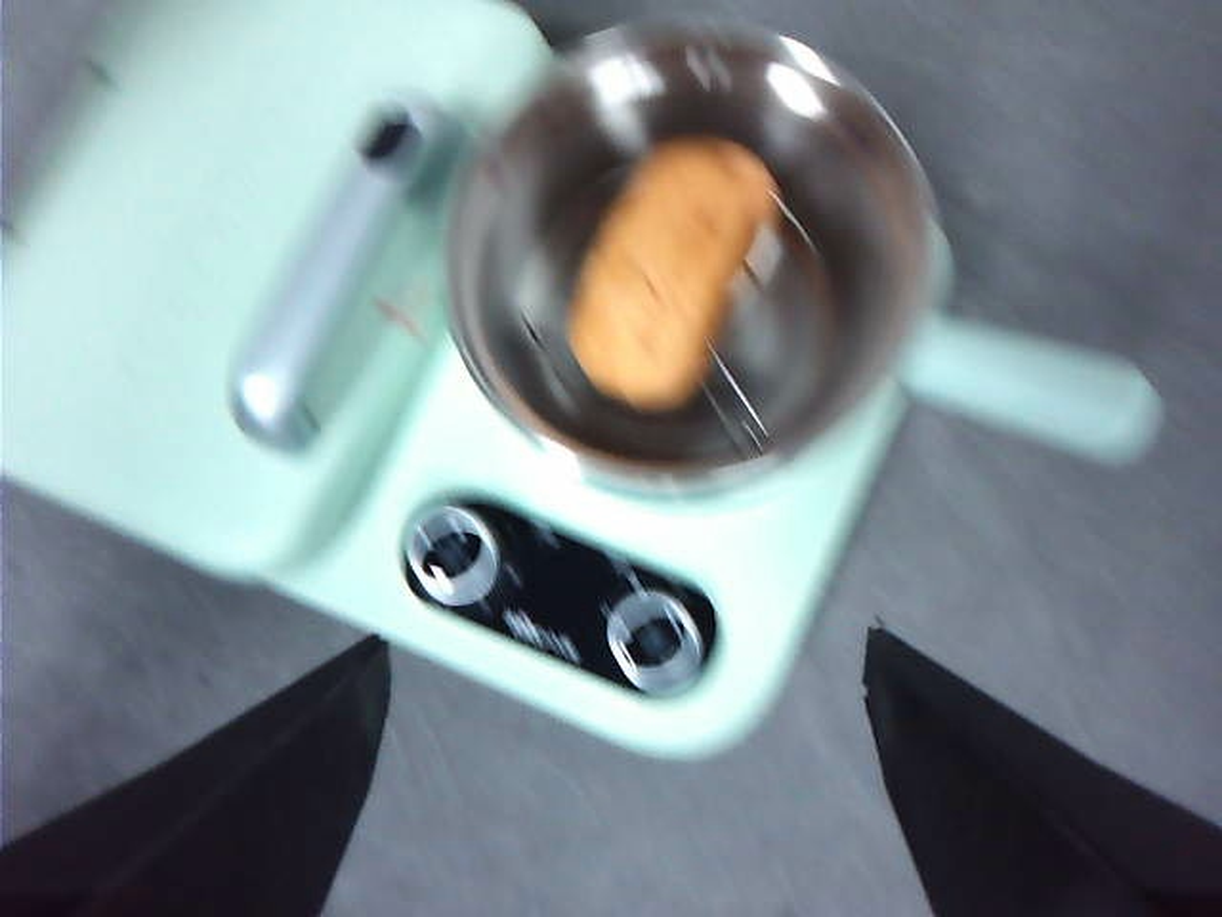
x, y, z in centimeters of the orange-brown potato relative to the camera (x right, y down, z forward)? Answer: 1.6, -7.0, 27.1
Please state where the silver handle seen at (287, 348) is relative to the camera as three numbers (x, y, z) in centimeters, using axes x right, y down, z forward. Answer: -11.3, -3.6, 28.8
